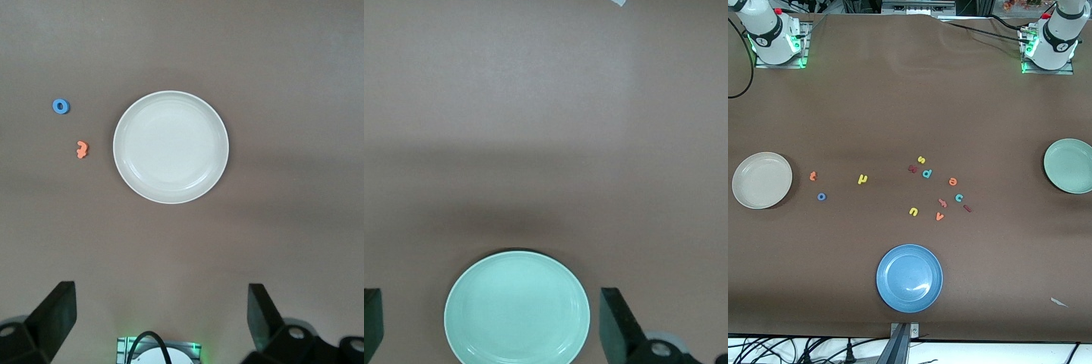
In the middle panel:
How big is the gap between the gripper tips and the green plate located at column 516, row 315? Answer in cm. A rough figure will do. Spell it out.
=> thirty-nine centimetres
